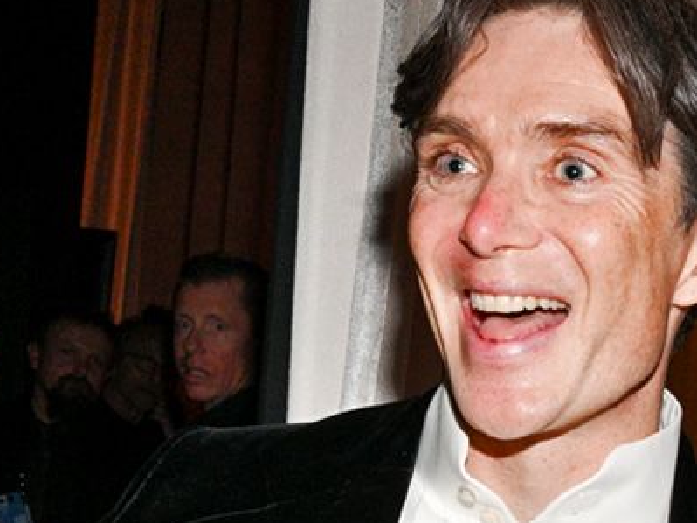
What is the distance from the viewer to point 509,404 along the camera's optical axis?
161 cm

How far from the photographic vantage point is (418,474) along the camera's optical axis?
178cm

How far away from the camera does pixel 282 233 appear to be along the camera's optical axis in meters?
2.33

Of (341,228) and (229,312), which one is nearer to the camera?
(341,228)

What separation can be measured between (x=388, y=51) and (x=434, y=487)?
2.56ft

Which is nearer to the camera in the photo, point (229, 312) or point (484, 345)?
point (484, 345)

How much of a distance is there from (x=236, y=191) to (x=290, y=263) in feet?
23.5

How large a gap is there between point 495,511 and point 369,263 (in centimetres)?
65

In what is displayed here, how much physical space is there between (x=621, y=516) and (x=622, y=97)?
43 centimetres

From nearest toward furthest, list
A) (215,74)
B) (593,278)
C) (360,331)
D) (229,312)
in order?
(593,278), (360,331), (229,312), (215,74)

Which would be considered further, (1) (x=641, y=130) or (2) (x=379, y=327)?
(2) (x=379, y=327)

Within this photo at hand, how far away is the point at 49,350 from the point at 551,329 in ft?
15.9

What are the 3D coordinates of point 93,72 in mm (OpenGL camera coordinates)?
(-1619, 1198, -10415)

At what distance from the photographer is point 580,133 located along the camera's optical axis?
5.46 ft

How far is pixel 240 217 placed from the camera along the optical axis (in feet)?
30.8

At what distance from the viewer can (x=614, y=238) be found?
5.42ft

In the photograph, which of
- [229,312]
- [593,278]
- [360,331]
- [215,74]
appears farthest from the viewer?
[215,74]

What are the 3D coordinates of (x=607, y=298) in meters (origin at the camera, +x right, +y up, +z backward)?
(0.25, -0.04, -1.65)

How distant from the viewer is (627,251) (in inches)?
65.5

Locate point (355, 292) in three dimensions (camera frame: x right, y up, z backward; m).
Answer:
(0.01, -0.04, -2.30)

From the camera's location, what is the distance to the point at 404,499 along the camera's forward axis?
1.77 meters

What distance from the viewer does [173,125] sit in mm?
9880

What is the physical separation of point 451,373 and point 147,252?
27.3ft
